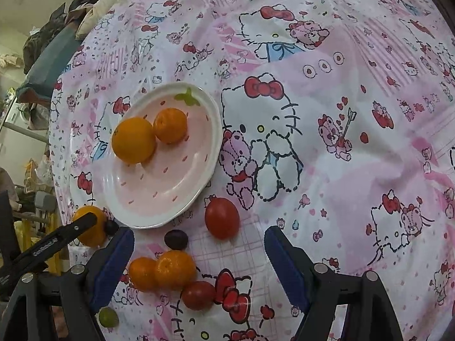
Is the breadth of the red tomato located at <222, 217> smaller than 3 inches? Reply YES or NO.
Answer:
YES
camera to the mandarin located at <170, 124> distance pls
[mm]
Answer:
around 226 millimeters
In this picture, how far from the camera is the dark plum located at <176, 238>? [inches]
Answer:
around 7.7 inches
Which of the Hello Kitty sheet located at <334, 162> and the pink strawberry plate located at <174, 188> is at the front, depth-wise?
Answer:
the Hello Kitty sheet
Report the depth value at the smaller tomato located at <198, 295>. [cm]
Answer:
around 16.0 centimeters
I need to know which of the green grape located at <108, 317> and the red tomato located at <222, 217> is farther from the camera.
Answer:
the green grape
